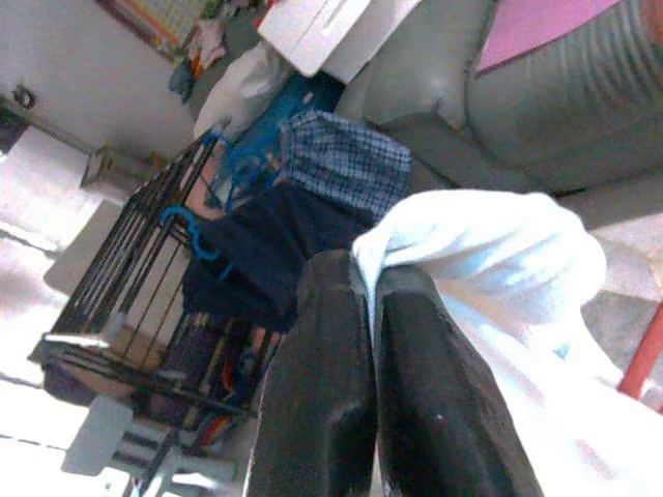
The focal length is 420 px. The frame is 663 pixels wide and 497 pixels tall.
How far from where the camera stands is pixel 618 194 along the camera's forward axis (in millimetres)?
934

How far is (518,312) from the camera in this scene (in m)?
0.111

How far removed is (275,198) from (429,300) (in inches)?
31.47

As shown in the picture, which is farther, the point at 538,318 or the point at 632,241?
the point at 632,241

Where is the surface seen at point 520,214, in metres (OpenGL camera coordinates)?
(0.044, 0.007, -0.097)

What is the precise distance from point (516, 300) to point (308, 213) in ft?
2.514

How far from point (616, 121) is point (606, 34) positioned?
155 millimetres

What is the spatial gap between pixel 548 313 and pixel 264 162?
1.189 metres

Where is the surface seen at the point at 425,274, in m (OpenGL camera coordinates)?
(0.018, -0.006, -0.081)

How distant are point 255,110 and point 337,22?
0.375m

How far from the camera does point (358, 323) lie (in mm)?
68

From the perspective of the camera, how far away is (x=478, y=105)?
86.4cm

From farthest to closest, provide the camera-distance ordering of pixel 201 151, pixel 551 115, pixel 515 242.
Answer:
1. pixel 201 151
2. pixel 551 115
3. pixel 515 242

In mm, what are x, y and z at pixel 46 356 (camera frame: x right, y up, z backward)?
(-782, -301, -1121)

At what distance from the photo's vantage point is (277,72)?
4.044ft

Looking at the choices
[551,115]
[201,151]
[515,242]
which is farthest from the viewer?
[201,151]

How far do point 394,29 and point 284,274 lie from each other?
2.353 feet

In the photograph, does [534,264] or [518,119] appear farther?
[518,119]

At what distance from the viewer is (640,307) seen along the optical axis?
0.796 m

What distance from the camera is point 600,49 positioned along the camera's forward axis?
70.0 centimetres

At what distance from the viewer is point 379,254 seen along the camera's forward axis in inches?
3.25

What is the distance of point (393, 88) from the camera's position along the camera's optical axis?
93.7cm

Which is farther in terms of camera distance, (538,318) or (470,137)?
(470,137)
